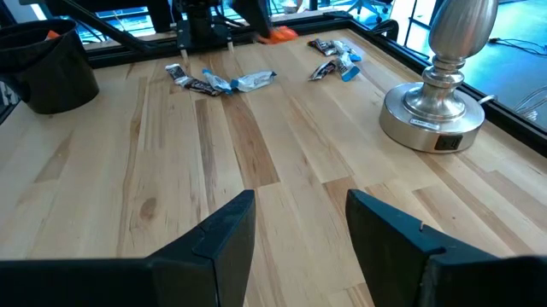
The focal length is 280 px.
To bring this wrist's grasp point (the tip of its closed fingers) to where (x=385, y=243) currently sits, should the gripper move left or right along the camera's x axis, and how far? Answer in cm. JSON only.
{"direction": "right", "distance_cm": 1.8}

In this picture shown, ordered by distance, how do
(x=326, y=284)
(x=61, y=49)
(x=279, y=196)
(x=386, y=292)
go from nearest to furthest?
(x=386, y=292), (x=326, y=284), (x=279, y=196), (x=61, y=49)

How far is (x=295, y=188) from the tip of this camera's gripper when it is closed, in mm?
216

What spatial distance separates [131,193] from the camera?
1.081ft

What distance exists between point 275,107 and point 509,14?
13.193 ft

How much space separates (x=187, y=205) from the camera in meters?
0.312

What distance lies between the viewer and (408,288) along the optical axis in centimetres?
6.4

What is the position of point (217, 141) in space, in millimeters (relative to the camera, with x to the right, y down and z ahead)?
(-87, -18, 395)

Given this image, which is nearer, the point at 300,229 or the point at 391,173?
the point at 300,229

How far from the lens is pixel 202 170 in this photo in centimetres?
35.4

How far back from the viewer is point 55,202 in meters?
0.323

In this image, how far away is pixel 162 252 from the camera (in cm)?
6.0

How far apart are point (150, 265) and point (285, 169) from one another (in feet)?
1.026

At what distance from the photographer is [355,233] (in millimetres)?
95

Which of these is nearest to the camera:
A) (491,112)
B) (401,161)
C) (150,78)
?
(401,161)

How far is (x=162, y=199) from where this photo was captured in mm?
319

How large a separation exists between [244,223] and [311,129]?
0.334 metres

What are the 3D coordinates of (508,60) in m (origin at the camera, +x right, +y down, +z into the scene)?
(1.971, -0.801, 2.346)

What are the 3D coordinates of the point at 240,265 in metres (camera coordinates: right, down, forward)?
(-0.011, 0.033, 0.080)

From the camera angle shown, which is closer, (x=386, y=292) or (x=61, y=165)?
(x=386, y=292)

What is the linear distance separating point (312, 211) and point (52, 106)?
47.4 centimetres

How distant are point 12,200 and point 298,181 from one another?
1.130 ft

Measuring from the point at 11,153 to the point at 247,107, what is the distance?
34.9 centimetres

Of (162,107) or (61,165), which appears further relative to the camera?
(162,107)

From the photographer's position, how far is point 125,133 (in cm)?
42.0

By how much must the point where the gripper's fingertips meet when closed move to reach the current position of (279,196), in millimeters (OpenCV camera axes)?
(-9, 31, 206)

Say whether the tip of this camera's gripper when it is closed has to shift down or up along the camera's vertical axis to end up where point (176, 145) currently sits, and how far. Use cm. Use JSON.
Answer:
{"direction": "up", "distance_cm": 3.0}
